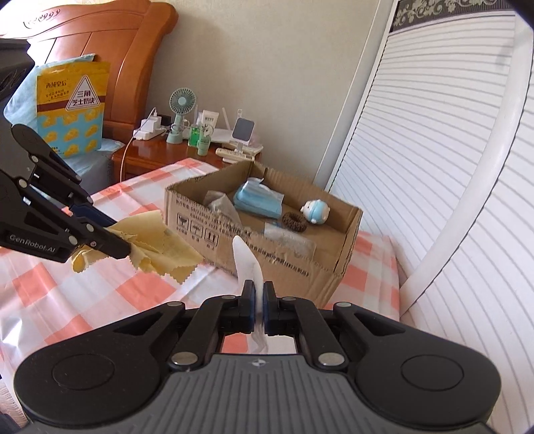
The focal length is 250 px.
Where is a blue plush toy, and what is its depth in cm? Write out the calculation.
Location: (316, 210)
Opposite edges: (306, 202), (326, 219)
Size in pixels = √((326 - 306)² + (219 - 202)²) = 26 px
True size ≈ 5.0 cm
Distance from the camera = focal length · true size / size in pixels = 250 · 5.0 / 26 = 48.1 cm
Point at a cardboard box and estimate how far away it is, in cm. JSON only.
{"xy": [314, 279], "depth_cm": 26.9}
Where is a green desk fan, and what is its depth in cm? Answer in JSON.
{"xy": [182, 101], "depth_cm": 78.5}
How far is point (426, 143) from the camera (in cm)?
45.9
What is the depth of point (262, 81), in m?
0.896
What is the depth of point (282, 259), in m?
0.277
